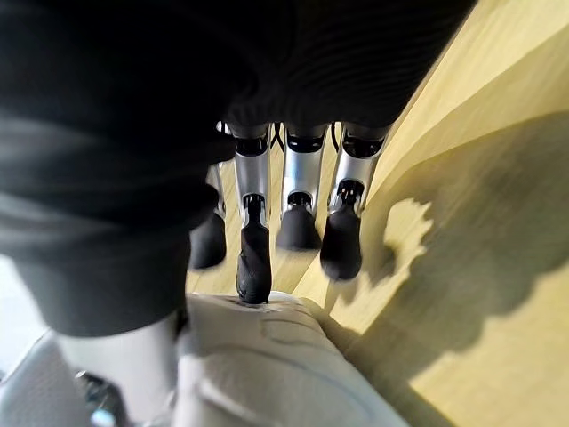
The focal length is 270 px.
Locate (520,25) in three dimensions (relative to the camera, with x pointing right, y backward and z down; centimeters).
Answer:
(9.0, -9.6, -7.4)

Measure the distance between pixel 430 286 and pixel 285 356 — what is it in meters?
0.055

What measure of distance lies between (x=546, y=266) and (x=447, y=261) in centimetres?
2.7

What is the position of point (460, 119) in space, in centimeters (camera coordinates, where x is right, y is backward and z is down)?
(7.3, -10.7, -4.2)

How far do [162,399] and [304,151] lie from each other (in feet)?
0.322

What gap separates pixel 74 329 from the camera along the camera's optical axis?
54 mm

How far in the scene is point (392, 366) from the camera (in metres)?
0.094

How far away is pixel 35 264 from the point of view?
0.152ft

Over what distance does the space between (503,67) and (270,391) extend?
13.4 cm

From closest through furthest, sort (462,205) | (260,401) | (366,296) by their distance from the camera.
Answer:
1. (260,401)
2. (462,205)
3. (366,296)

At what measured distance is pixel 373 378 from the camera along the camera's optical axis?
0.100 metres

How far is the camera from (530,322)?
63 mm

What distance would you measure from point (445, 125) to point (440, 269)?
6.4 centimetres

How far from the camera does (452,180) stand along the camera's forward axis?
0.100m

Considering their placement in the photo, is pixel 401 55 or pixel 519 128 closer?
pixel 401 55

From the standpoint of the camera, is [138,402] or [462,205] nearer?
[138,402]

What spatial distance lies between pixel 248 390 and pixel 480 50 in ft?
0.503

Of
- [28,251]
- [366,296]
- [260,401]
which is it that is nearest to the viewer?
[28,251]

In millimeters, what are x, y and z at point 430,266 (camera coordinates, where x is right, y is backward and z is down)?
(54, -95, 15)

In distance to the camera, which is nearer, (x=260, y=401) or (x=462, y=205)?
(x=260, y=401)

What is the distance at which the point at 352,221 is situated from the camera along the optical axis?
4.64 inches

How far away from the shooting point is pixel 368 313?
118mm

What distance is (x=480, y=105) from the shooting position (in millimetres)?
100
